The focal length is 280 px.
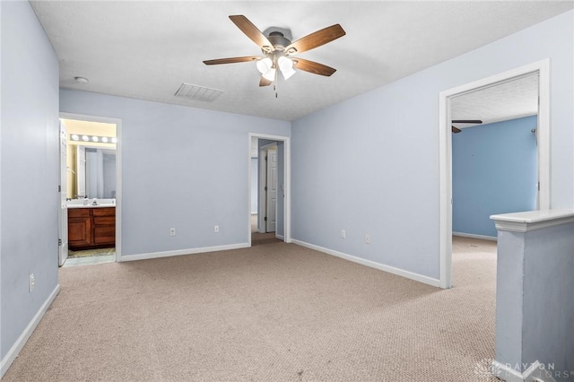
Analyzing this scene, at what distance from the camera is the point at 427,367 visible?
169cm

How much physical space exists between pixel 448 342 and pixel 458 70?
2542 mm

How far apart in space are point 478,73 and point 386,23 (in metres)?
1.13

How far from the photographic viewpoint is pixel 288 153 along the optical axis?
18.4 ft

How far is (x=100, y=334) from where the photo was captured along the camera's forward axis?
2074mm

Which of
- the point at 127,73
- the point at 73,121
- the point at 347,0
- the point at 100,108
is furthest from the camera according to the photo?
the point at 73,121

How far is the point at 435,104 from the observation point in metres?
3.11

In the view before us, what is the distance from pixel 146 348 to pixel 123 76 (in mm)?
3057

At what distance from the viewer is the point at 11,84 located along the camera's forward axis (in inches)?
68.9

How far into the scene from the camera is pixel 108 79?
351 cm

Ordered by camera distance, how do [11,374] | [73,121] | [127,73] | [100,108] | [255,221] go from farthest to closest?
[255,221]
[73,121]
[100,108]
[127,73]
[11,374]

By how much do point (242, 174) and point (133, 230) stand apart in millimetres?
1955

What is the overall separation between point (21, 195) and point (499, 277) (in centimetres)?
308

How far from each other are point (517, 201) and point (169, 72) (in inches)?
264

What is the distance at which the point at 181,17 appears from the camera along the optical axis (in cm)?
225

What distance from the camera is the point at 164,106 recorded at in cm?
449

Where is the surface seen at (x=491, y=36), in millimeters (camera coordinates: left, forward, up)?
(-1811, 2518, 1373)

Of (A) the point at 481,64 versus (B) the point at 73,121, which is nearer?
(A) the point at 481,64

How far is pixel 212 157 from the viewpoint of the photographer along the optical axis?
4.88 metres

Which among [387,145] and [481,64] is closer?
[481,64]

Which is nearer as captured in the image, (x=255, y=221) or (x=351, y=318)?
(x=351, y=318)

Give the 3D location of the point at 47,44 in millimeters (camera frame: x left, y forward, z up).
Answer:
(2130, 2518, 1302)

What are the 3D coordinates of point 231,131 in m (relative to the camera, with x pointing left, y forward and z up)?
(0.98, 5.05, 1.06)
